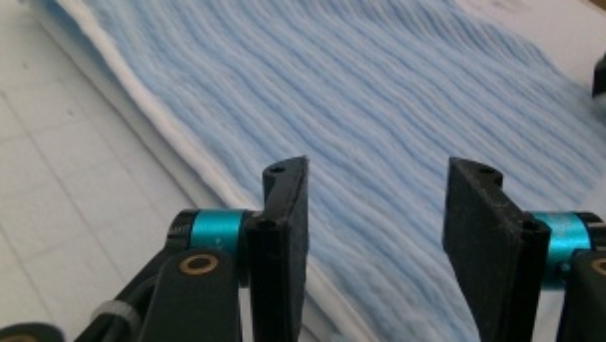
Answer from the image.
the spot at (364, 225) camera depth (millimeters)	167
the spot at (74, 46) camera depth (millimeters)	193
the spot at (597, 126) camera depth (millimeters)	257
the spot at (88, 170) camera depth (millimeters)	154
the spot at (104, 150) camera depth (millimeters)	161
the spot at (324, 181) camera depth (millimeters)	178
